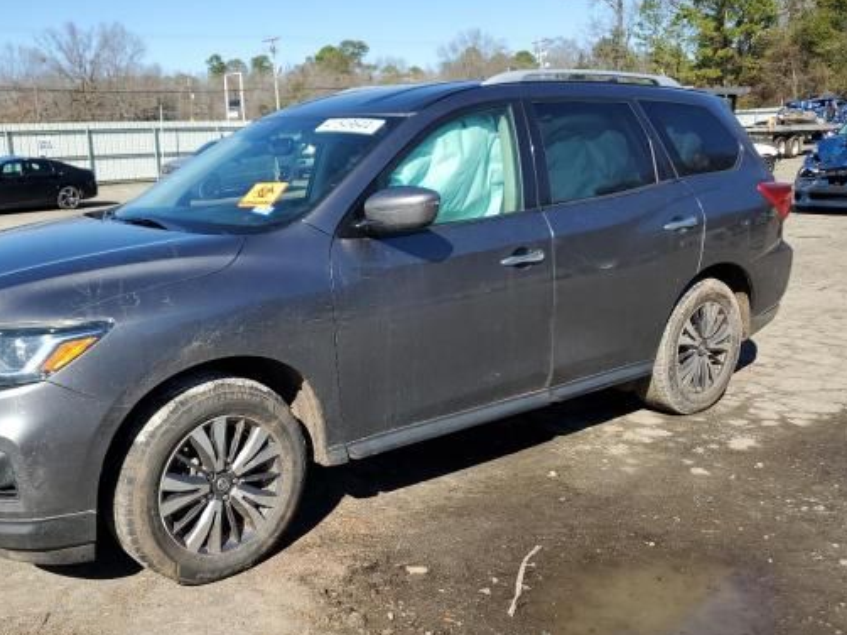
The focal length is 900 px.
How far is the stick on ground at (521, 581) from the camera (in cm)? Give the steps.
Edge pixels: (536, 544), (508, 616)
Real size ≈ 29.3 cm
Size in the image = √((536 - 508)² + (616 - 544)²) = 77 px
Depth = focal length × real size / size in the image = 900 × 29.3 / 77 = 342.5 cm
